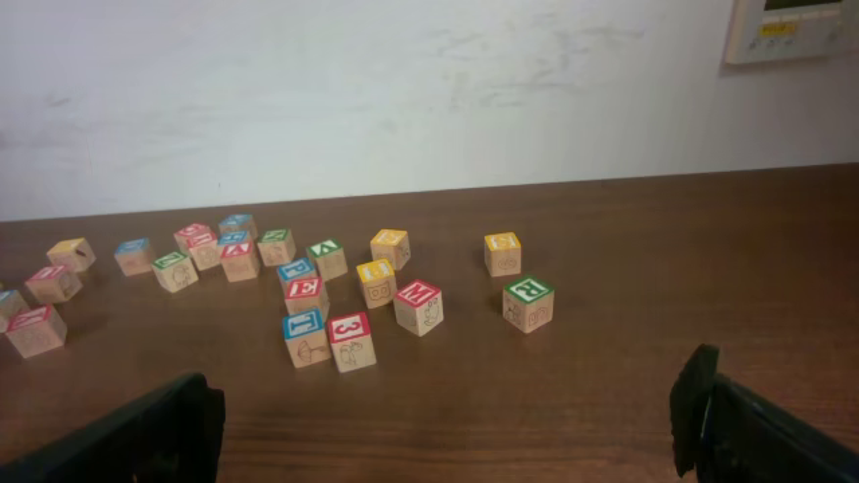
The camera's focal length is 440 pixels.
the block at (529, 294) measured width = 4.0 cm
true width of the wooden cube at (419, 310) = 4.1 cm
